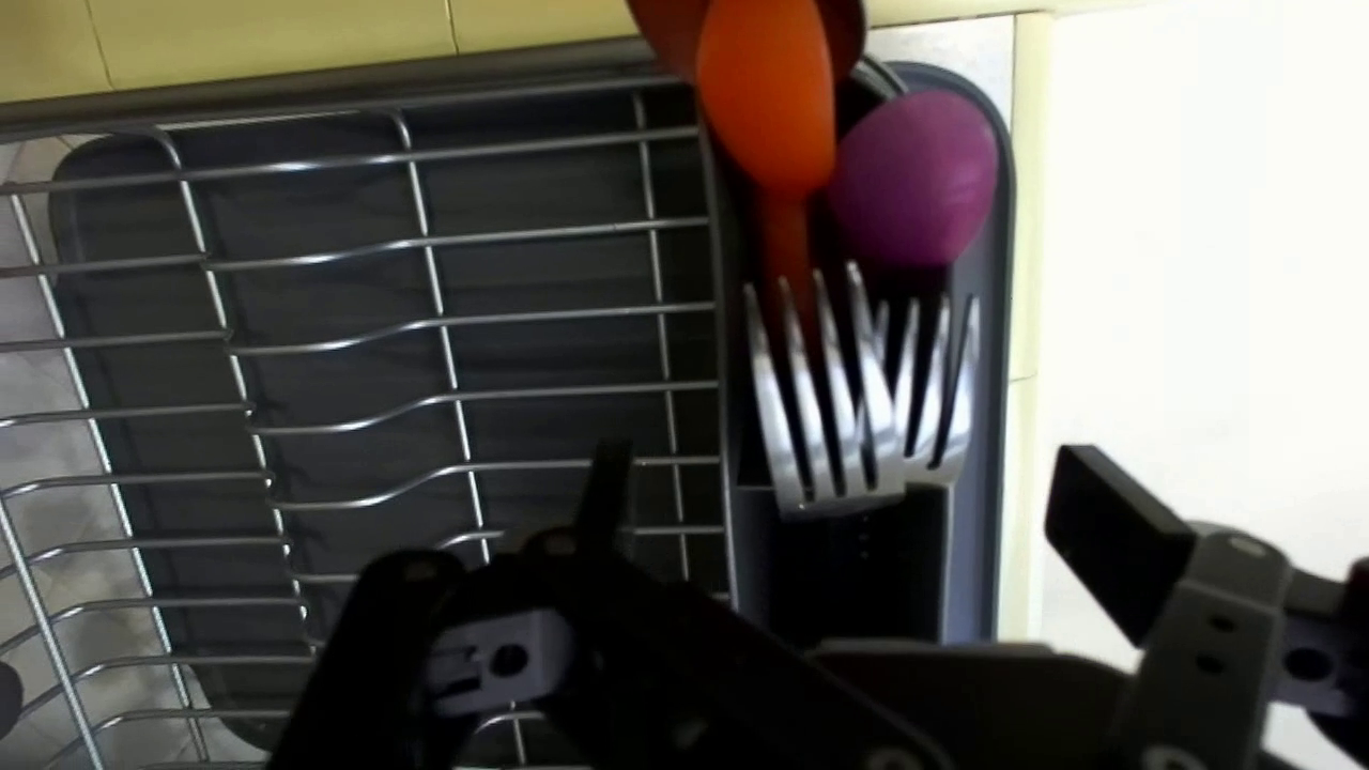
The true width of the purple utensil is 0.03 m.
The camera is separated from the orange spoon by 0.15 m.
